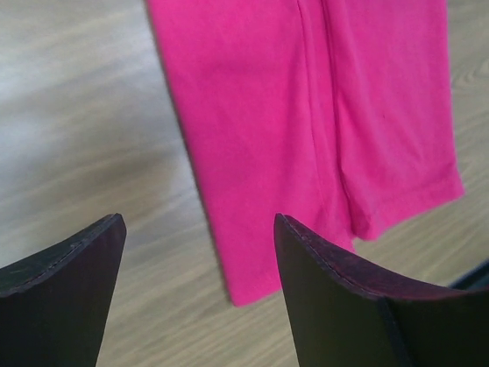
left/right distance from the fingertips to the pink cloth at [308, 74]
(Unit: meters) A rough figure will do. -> Right 0.07 m
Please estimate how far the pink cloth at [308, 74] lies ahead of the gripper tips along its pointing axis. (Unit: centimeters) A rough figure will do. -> Approximately 12 cm
